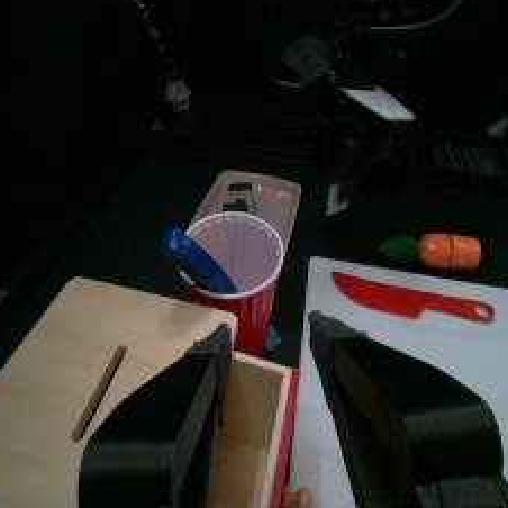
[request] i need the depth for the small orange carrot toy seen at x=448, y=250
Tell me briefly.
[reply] Close to 17.5 in.
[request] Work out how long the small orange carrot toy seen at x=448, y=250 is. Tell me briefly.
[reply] around 4.8 in
